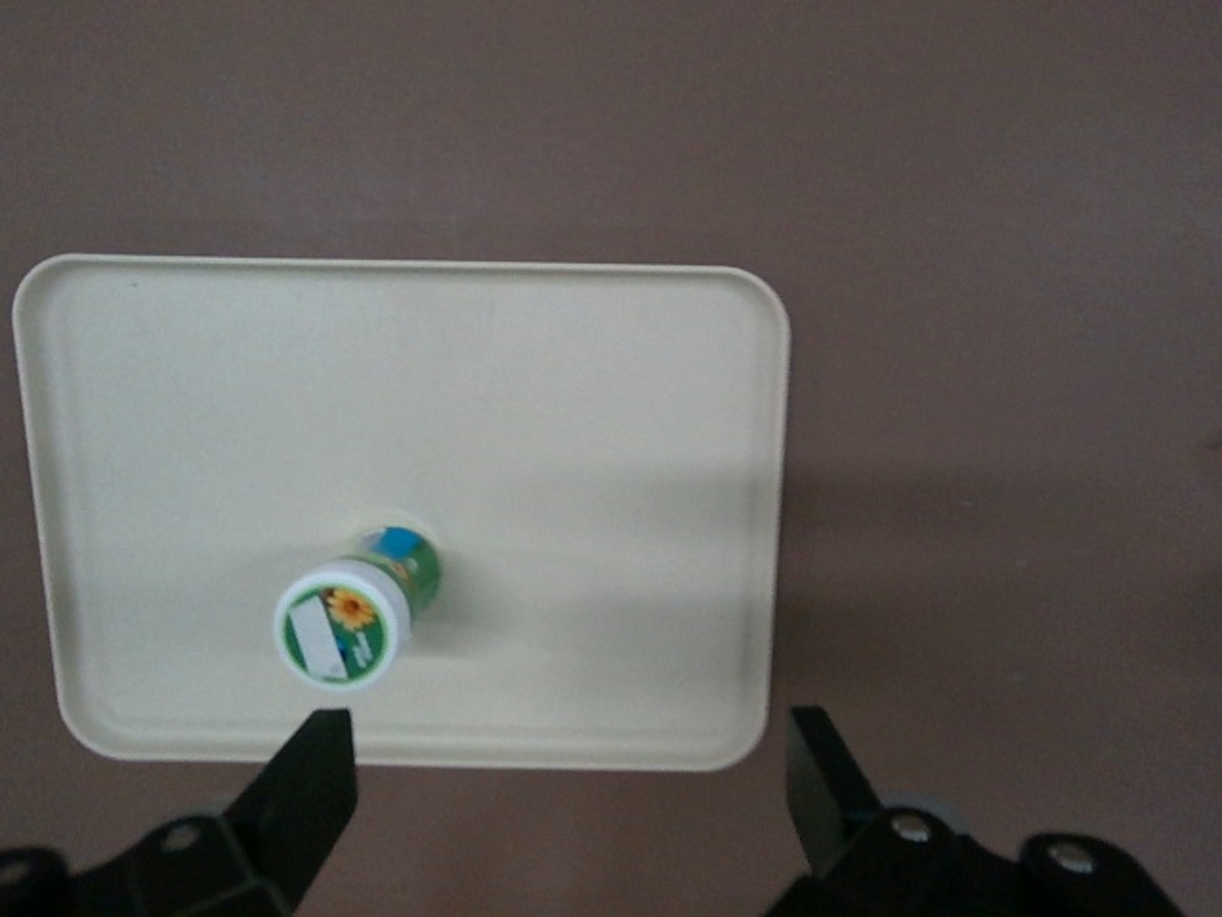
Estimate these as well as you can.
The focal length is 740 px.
Give me the depth of the tray. Say it as you would aloud.
Thirty-eight centimetres.
How wide is the tray, so I know how far to open the claw? Say it as you would aloud.
Twenty-seven centimetres.
Along its longest axis, how long is the tray? Say it as you would aloud.
Thirty-nine centimetres.
